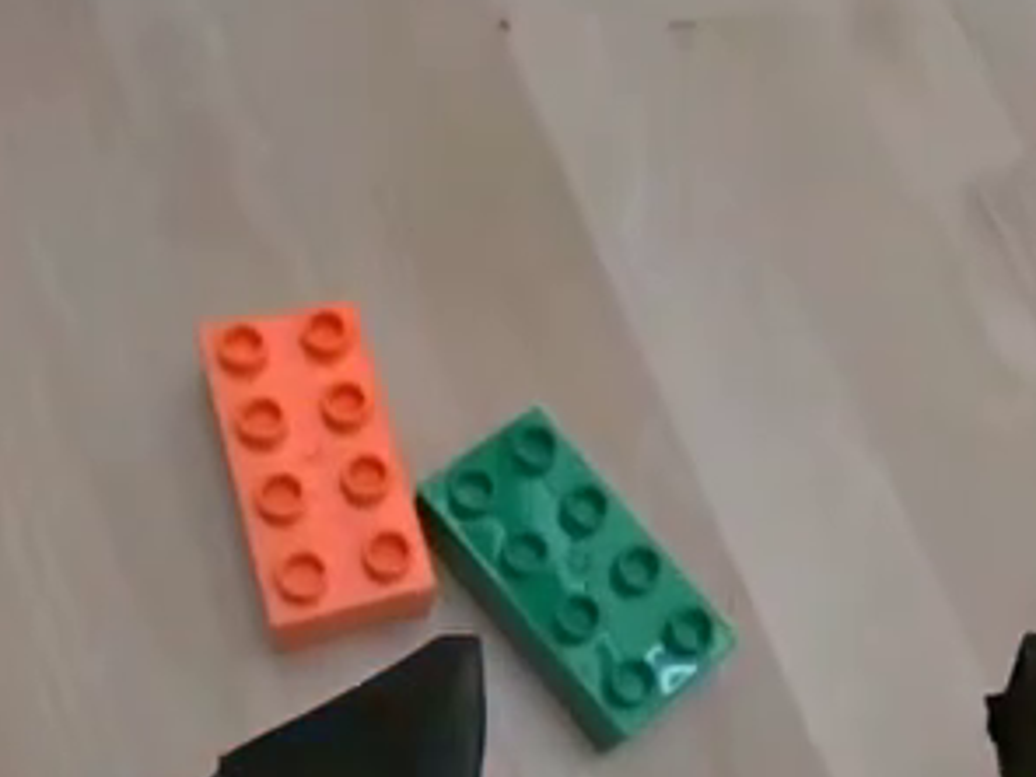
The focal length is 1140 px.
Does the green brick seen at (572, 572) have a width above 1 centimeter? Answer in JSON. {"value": true}
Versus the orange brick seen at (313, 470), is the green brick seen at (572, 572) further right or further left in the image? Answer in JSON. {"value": "right"}
